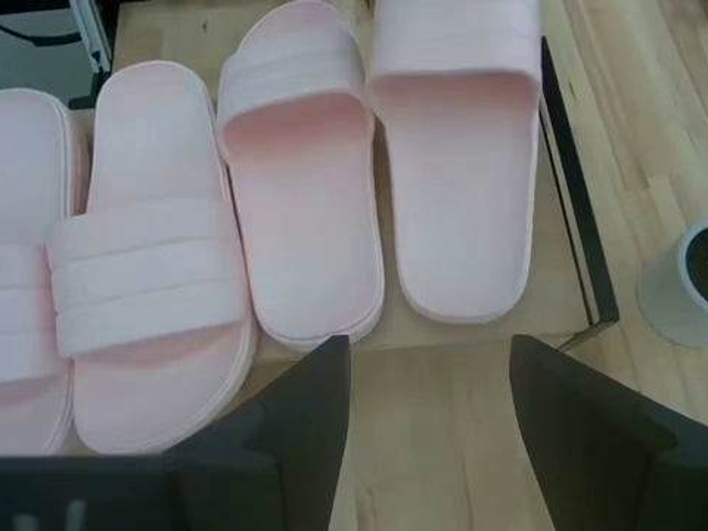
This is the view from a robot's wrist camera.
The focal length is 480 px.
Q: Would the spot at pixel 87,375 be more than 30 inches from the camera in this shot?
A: no
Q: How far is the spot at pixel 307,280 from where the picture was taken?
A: around 10.8 inches
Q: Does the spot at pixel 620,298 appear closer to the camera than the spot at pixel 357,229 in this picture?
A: no
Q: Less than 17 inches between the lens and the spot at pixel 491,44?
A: yes
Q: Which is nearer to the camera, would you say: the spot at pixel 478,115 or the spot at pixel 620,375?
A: the spot at pixel 478,115
